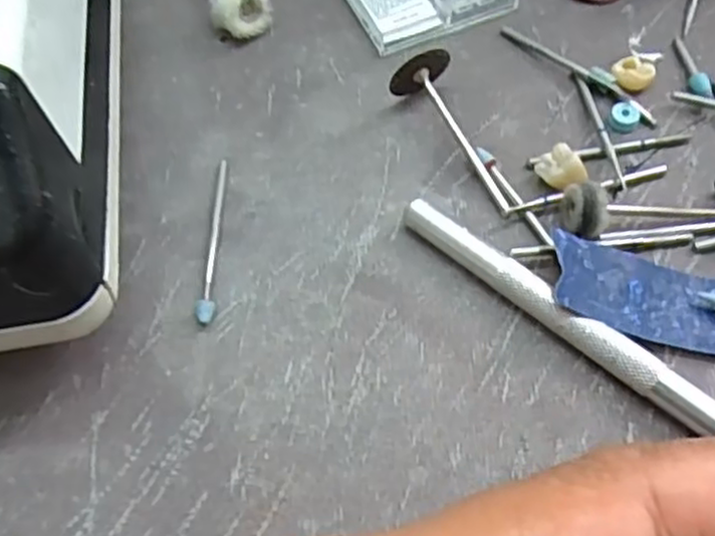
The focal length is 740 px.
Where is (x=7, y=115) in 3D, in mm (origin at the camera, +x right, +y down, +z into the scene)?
(-57, -25, 121)

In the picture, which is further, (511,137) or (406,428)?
(511,137)

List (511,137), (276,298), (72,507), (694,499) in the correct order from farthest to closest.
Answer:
1. (511,137)
2. (276,298)
3. (72,507)
4. (694,499)

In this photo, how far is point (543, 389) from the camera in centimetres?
16.1

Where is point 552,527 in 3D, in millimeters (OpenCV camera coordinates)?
(23, 31, 88)

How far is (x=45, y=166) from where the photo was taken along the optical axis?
130 millimetres

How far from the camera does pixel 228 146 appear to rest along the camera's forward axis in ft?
0.643

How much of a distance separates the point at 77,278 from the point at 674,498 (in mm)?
106

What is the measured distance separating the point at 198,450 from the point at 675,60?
16.1 centimetres

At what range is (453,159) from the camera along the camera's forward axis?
19.1 cm

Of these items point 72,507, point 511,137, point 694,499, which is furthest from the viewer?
point 511,137

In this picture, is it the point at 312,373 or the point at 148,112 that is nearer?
the point at 312,373

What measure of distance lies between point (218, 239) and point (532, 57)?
3.96 inches

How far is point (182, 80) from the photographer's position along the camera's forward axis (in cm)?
20.8

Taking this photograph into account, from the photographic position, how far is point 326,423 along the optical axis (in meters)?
0.159

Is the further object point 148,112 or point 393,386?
point 148,112

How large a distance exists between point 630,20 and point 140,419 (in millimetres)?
170

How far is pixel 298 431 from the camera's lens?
0.158 m

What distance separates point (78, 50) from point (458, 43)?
0.344 ft

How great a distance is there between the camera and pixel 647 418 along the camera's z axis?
6.18 inches

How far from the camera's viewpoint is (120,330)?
0.171 metres

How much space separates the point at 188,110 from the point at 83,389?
0.081 m

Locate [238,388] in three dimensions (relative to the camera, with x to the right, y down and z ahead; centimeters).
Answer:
(-2.6, 2.7, 16.3)
